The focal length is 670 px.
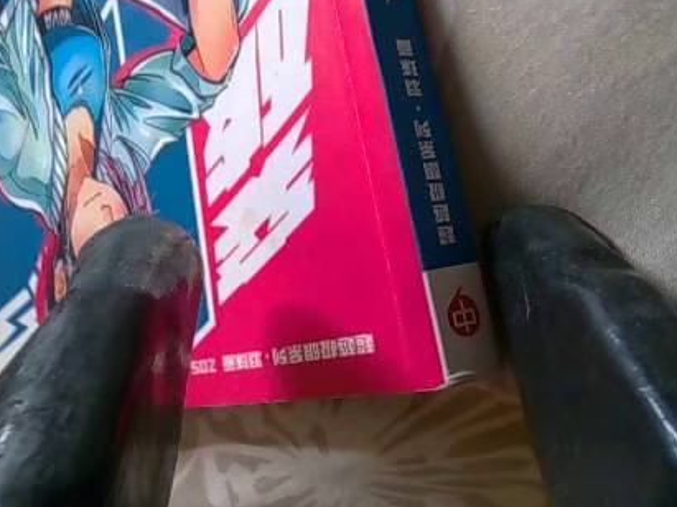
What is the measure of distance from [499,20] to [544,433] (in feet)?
0.195

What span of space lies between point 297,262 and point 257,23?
46 mm

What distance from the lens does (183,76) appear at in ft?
0.462

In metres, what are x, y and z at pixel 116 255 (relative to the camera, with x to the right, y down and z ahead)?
(-0.028, 0.000, 0.081)

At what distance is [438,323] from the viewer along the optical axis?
0.096m

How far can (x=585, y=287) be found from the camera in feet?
0.256

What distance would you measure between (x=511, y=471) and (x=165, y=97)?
0.103m

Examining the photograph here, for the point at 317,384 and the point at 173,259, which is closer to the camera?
the point at 173,259

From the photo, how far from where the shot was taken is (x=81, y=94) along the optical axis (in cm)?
16.9

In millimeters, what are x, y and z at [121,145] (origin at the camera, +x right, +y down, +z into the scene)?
(-53, -26, 157)

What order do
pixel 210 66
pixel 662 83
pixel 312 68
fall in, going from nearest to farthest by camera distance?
1. pixel 662 83
2. pixel 312 68
3. pixel 210 66

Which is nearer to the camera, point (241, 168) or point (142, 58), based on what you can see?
point (241, 168)

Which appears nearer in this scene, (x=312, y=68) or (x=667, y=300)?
(x=667, y=300)

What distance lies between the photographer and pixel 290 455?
13.4cm

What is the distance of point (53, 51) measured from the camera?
0.177 metres

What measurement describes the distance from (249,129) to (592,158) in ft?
0.209

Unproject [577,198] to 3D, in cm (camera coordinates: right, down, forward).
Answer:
(3.3, -0.8, 9.1)

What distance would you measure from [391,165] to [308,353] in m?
0.038

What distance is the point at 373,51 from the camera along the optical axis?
100 millimetres

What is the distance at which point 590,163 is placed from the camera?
89 millimetres

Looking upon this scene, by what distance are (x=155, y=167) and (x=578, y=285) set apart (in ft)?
0.333

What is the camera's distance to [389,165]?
9.9cm

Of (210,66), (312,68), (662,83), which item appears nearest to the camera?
(662,83)
